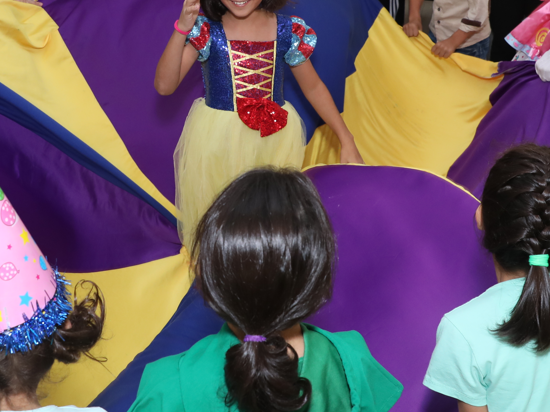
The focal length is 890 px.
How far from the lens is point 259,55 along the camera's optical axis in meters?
2.52

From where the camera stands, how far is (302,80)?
8.61 ft

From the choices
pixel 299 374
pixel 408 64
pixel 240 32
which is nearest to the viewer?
pixel 299 374

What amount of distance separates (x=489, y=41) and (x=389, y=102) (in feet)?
2.74

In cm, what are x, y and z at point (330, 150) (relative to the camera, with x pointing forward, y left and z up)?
(304, -19, 19)

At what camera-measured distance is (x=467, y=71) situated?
328cm

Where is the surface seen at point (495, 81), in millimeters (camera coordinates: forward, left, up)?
(3209, -786, 451)

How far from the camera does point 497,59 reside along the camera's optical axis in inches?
167

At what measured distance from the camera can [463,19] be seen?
3686 millimetres

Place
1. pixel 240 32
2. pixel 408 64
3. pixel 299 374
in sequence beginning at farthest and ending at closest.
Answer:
pixel 408 64
pixel 240 32
pixel 299 374

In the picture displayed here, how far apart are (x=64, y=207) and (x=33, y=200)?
9 cm

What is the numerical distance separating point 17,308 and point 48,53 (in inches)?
68.1

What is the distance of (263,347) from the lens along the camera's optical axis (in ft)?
4.20

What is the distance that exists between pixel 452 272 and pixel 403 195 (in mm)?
271

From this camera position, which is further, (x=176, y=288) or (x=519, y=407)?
(x=176, y=288)

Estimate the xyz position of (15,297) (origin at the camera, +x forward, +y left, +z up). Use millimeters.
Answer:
(1288, 378, -132)

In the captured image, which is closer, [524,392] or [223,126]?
[524,392]

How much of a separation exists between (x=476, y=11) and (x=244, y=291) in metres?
2.67

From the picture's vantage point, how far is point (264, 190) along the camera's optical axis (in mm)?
1311

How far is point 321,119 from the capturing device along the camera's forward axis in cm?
301

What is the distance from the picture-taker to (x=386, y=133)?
3.19 meters

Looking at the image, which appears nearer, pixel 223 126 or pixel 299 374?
pixel 299 374

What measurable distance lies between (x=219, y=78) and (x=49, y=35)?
709mm
